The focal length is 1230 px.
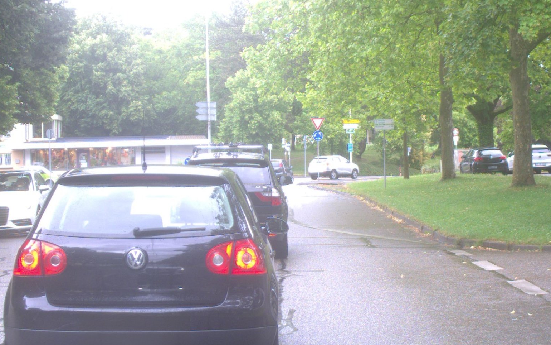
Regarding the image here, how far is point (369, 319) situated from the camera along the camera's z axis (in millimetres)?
11795

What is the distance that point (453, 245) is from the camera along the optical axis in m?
22.3

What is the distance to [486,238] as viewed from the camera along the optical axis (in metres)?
21.7

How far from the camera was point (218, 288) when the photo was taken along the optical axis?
7.18 metres

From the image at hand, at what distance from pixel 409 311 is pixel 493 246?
30.3 ft

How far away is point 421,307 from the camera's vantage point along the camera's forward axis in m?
12.6

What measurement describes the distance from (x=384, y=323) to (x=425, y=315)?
0.68m

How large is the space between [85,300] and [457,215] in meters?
21.7

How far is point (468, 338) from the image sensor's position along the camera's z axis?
10729 mm

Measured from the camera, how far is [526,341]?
1041 centimetres

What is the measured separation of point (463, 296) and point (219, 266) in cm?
701

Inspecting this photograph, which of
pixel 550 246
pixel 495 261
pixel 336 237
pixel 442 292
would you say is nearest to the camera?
pixel 442 292

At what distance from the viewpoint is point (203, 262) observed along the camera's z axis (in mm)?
7200

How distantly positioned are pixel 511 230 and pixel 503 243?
1.03 m

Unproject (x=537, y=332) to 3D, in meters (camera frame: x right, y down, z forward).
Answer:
(2.35, 1.42, 11.00)

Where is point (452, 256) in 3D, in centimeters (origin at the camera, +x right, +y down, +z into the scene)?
(281, 132, 1946)

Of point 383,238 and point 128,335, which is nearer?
point 128,335

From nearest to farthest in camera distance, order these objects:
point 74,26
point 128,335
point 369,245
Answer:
point 128,335 → point 369,245 → point 74,26

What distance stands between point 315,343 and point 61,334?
3521 mm

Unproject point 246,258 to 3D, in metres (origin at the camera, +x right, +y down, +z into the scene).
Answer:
(-0.17, 0.50, 7.24)

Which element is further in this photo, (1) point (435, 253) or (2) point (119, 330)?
(1) point (435, 253)

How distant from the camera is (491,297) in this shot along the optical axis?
1361 cm

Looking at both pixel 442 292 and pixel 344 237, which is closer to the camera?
pixel 442 292
